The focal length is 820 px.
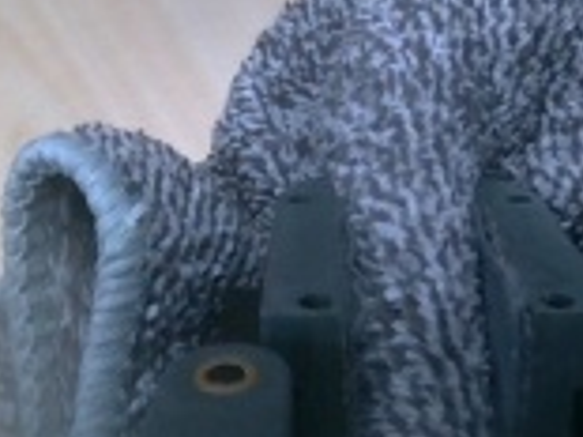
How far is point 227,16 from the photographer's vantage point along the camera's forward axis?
16.5cm

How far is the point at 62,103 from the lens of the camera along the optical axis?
16.9 cm

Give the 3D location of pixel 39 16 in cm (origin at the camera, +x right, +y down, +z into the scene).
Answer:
(-5.6, -4.5, 18.4)

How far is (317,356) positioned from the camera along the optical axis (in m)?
0.068

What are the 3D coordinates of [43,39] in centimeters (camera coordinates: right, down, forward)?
(-5.4, -3.9, 18.0)

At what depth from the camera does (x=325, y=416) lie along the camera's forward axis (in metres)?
0.068

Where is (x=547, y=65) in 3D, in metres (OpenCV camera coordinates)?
(0.028, -0.017, 0.089)

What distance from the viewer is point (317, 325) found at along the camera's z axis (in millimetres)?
68

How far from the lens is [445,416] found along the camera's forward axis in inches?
2.91

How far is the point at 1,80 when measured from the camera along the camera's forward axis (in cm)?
17.8

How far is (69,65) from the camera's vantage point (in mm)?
173

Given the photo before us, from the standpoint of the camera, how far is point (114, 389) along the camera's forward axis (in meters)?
0.086
